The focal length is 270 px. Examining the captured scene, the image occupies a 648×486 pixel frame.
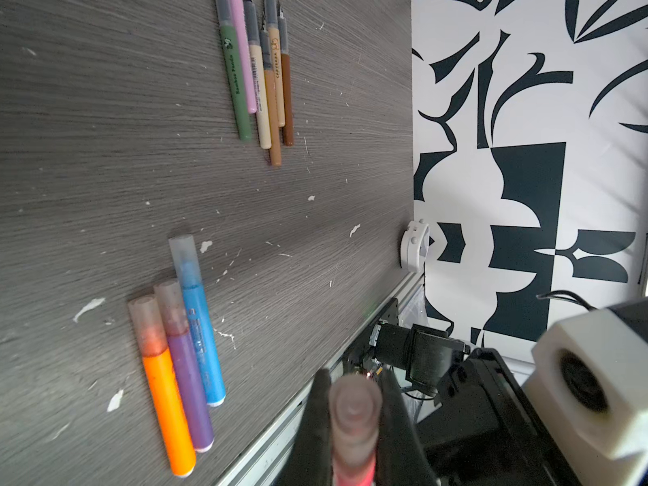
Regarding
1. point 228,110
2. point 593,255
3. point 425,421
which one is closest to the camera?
point 425,421

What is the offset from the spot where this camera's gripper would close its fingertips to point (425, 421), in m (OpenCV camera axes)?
(0.041, 0.035, 0.037)

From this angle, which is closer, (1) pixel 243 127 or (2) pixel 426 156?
(1) pixel 243 127

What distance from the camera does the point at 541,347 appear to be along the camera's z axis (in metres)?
0.096

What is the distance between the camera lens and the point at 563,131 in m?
0.482

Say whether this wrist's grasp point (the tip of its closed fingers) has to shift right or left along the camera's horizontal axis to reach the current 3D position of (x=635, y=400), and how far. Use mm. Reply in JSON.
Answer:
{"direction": "right", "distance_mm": 75}

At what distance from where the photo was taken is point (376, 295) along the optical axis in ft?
1.630

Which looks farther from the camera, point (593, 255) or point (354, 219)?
point (593, 255)

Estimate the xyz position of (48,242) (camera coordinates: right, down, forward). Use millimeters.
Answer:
(-145, -1, 161)

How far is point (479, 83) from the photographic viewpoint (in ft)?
1.795

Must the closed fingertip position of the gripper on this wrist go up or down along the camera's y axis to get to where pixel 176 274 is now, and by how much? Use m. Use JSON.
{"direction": "up", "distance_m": 0.026}

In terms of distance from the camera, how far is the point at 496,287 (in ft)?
2.067

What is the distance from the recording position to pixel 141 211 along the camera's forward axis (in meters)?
0.193

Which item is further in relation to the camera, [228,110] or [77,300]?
[228,110]

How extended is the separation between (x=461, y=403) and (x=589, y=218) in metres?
0.598

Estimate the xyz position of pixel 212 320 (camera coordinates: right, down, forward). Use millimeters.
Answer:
(-91, 60, 241)

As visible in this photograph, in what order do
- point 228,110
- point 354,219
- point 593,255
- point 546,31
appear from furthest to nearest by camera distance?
point 593,255, point 546,31, point 354,219, point 228,110

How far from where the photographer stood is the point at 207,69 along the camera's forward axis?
21.7 centimetres

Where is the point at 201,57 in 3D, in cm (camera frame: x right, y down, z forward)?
(-9.2, -13.2, 21.2)

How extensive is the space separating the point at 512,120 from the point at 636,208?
0.894 ft

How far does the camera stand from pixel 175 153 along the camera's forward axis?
205 millimetres

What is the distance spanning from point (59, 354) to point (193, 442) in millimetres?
114

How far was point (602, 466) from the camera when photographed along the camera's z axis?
9.3 centimetres

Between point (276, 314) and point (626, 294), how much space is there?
2.236 feet

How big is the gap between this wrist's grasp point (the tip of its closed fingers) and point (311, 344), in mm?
268

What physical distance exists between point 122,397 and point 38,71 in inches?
7.15

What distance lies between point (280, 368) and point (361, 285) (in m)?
0.186
